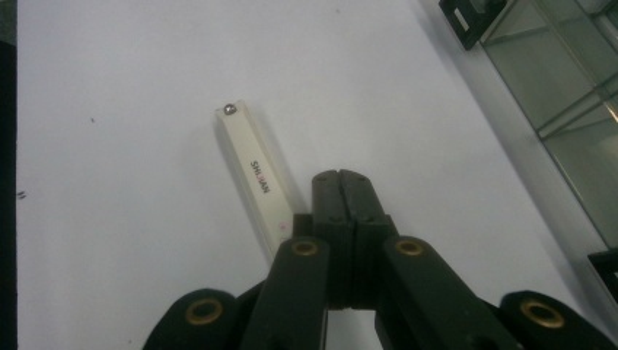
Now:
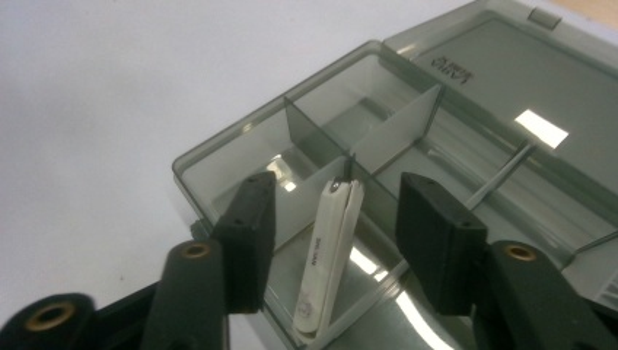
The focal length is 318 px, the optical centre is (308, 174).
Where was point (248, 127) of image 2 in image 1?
out of view
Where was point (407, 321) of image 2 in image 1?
out of view
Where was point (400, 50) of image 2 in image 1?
out of view
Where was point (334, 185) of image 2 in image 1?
moved
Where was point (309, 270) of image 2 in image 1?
moved
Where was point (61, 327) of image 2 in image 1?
on the gripper
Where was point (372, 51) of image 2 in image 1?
out of view
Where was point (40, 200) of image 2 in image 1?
out of view
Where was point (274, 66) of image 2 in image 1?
out of view
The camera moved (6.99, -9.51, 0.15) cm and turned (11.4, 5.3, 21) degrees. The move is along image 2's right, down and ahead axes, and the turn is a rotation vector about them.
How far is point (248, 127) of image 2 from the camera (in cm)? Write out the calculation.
Match in image 1: out of view, so can't triangulate
Depth: about 15.4 cm
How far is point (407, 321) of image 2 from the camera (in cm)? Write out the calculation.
Match in image 1: out of view, so can't triangulate
Depth: about 13.9 cm
